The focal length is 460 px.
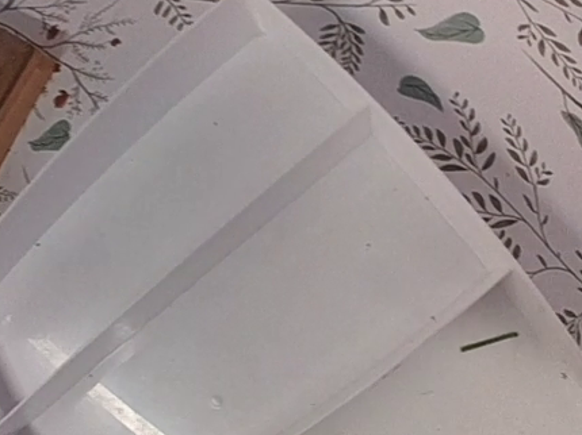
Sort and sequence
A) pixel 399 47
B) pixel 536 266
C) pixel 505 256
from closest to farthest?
pixel 505 256, pixel 536 266, pixel 399 47

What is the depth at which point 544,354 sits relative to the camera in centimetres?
16.7

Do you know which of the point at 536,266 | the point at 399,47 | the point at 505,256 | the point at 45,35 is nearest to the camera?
the point at 505,256

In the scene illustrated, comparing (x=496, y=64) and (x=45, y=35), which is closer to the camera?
(x=496, y=64)

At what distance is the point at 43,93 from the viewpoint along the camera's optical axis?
250 mm

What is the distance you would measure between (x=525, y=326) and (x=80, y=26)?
29.3 cm

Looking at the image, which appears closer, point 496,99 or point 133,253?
point 496,99

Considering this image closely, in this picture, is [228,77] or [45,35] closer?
[228,77]

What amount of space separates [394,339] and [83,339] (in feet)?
0.50

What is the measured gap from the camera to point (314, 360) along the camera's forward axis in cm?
18.8

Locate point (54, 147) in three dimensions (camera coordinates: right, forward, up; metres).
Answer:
(-0.135, 0.240, 0.042)

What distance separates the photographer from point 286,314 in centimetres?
19.4

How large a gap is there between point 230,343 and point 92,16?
213 mm

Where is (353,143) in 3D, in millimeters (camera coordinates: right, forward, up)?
(27, 196, 32)

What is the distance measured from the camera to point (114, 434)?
202 mm

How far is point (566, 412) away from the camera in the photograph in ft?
0.53

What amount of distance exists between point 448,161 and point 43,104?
229mm

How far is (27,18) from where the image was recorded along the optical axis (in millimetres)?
268

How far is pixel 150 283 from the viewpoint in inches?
8.26

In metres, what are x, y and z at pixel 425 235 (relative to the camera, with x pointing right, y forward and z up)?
(0.056, 0.186, -0.007)

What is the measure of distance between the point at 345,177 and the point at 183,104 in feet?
0.30

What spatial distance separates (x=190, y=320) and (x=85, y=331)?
0.06m

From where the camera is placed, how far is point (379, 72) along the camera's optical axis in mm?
204
